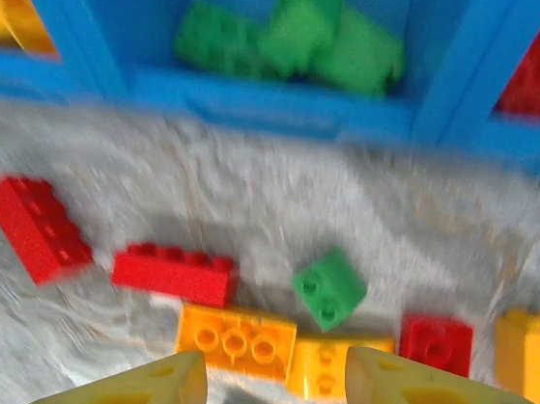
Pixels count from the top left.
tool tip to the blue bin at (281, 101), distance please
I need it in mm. approx. 117 mm
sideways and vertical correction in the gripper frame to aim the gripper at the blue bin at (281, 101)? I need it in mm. right by 3 mm, then up by 50 mm
